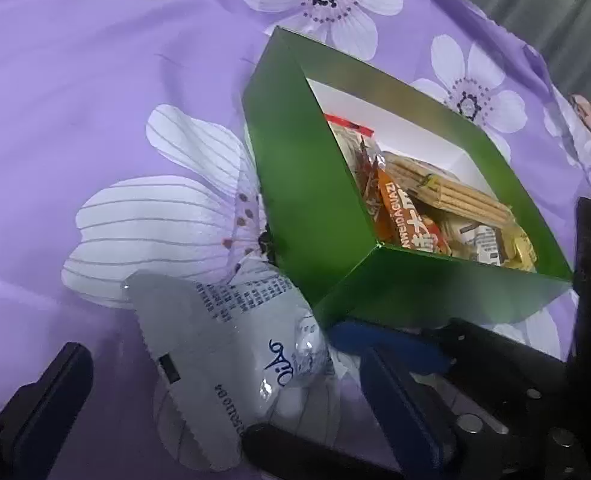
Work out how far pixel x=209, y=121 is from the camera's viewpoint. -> 23.8 cm
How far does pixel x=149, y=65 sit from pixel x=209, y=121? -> 7.0 cm
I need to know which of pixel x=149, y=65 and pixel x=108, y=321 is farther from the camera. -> pixel x=149, y=65
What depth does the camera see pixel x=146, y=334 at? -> 11.7 cm
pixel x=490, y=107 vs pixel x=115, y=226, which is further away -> pixel x=490, y=107
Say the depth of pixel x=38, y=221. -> 13.5 cm
